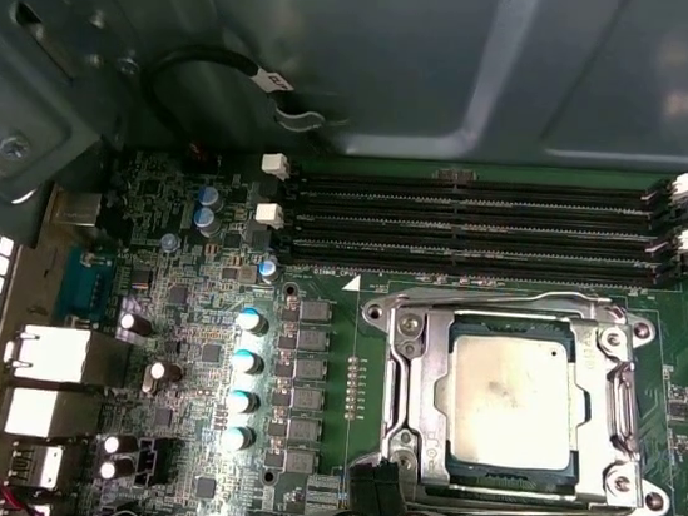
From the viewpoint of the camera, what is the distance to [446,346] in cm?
17.0

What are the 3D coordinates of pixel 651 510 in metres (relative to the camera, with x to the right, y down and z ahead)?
(0.099, 0.081, 0.156)

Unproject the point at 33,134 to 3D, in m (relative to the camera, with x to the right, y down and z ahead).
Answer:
(-0.086, -0.034, 0.136)

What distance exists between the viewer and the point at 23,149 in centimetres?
13.5

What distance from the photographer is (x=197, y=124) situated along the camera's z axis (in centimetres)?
18.9

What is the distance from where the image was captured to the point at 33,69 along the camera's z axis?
125 millimetres

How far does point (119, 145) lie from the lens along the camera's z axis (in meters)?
0.168

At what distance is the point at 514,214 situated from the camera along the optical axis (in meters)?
0.189

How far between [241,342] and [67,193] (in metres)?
0.081

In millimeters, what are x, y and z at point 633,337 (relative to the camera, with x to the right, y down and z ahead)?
(102, 28, 174)

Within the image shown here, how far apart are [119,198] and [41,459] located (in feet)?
0.328

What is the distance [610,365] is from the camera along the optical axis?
0.168 meters

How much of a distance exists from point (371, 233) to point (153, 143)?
0.313ft

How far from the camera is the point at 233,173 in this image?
20.2 centimetres

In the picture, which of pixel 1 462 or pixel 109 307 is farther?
pixel 109 307

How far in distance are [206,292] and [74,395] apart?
0.056m

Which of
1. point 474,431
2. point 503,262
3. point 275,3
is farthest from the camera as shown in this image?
point 503,262

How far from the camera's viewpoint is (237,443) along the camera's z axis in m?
0.163

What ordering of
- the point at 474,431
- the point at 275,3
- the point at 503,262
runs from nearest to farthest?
the point at 275,3 → the point at 474,431 → the point at 503,262

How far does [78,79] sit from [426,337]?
0.134 meters

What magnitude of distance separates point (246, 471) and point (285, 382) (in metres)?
0.033

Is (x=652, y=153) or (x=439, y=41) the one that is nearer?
(x=439, y=41)
